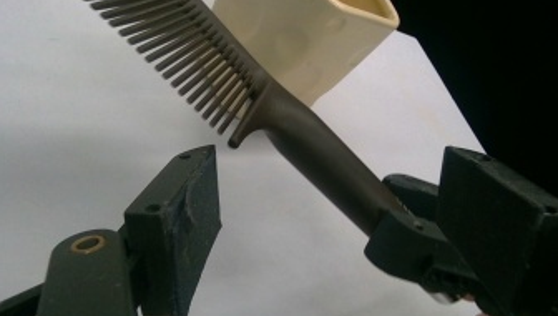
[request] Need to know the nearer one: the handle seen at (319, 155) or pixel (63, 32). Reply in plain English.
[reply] the handle seen at (319, 155)
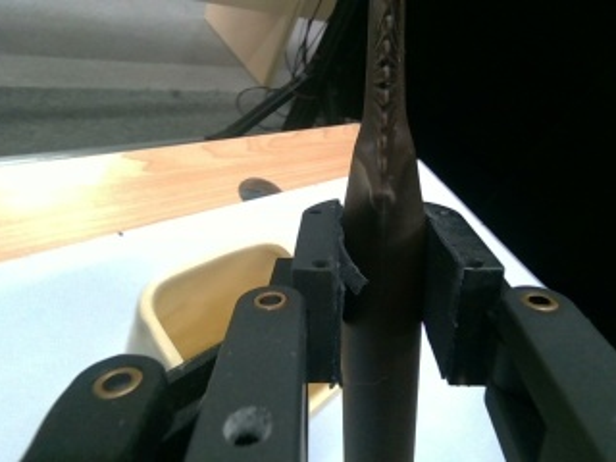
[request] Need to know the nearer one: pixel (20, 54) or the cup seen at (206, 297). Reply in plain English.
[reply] the cup seen at (206, 297)
